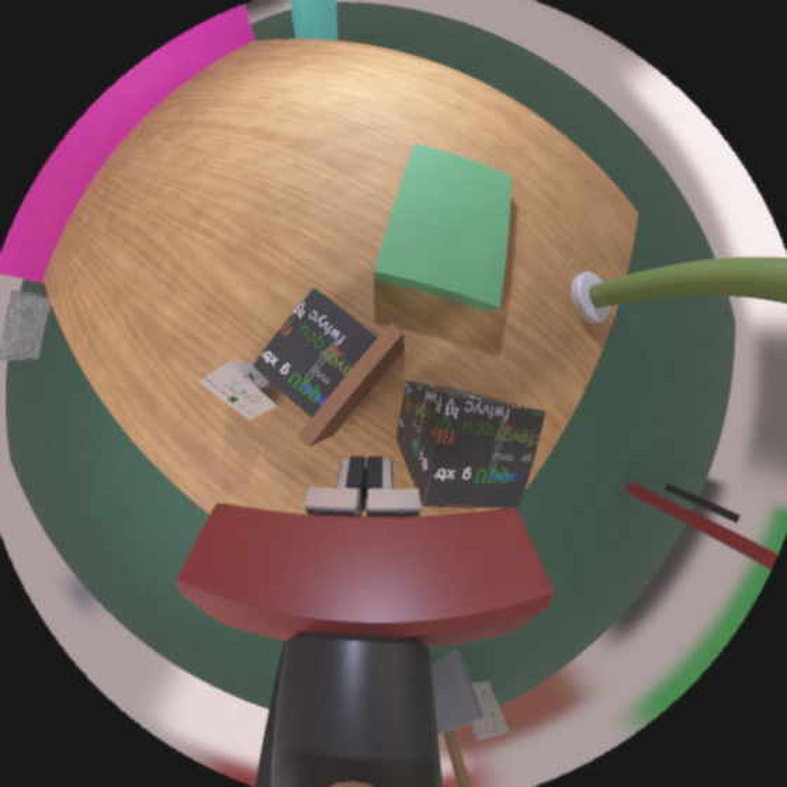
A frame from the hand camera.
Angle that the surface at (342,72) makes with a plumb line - 90°
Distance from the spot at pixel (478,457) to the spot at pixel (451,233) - 27.2 centimeters
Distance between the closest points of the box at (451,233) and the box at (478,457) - 11.2 centimeters
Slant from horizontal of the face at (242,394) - 51°
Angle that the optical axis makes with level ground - 82°
